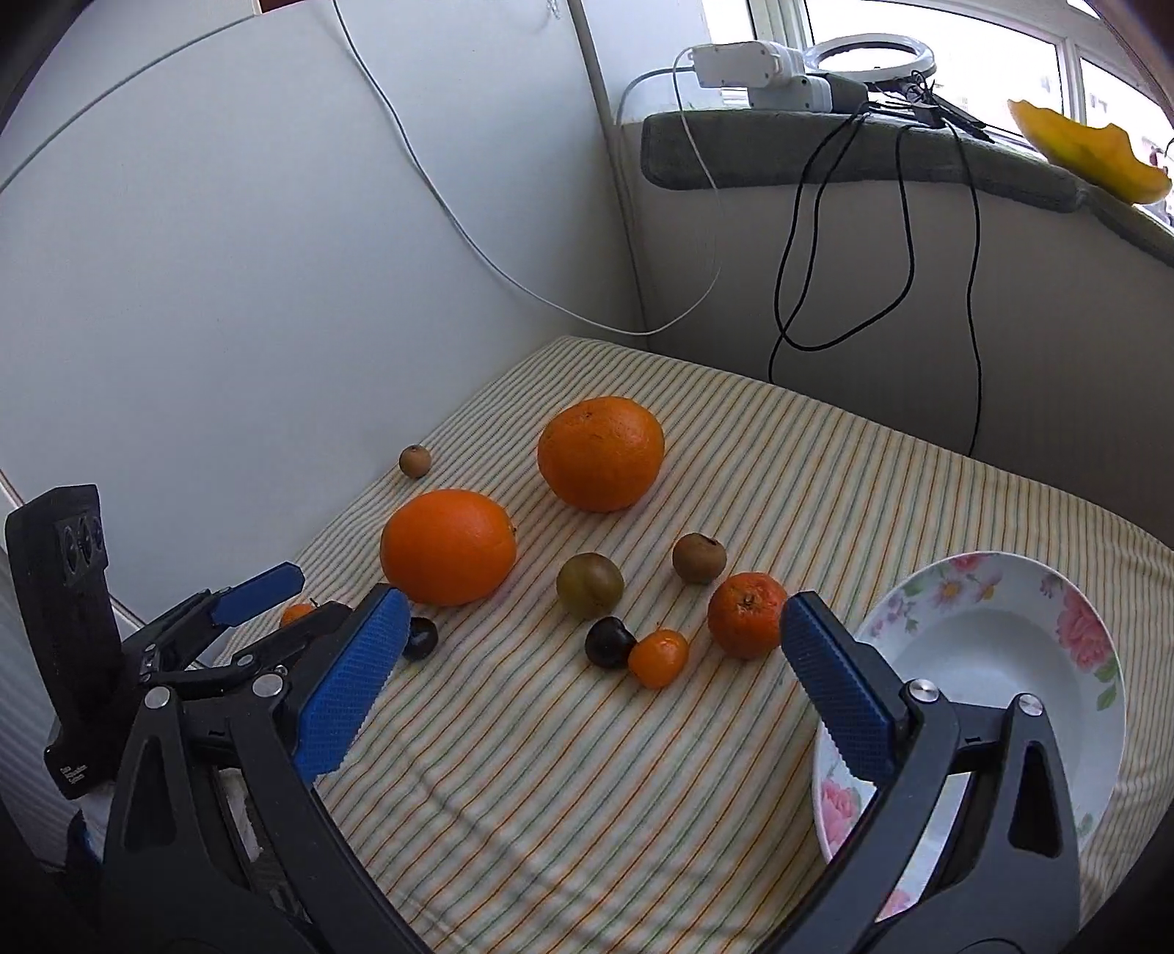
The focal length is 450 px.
To move the small brown fruit at pixel (x=415, y=461) onto the spot of the medium mandarin at pixel (x=747, y=615) by the shortest path, which way does it go in the image, left or right? right
In image pixels, stepping by dx = x of the medium mandarin at pixel (x=747, y=615) minus x of the small brown fruit at pixel (x=415, y=461) moves you which way, right or left? right
Which side of the photo, top or bottom, should a crop start from so that the tiny orange fruit at pixel (x=659, y=659) disappears before the small brown fruit at pixel (x=415, y=461)? bottom
